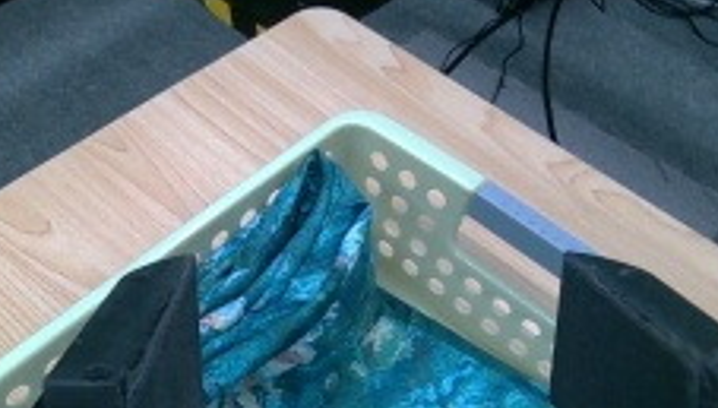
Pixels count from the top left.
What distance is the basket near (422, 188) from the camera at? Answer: 28.9 cm
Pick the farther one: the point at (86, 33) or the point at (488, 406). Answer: the point at (86, 33)
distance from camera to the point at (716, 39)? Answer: 164.5 cm
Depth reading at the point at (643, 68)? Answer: 155.0 cm
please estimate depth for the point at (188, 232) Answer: 24.5 cm
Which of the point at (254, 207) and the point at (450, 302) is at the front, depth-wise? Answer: the point at (254, 207)
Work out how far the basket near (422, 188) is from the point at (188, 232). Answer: 9.9 cm
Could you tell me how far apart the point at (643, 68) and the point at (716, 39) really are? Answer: 23.4 cm
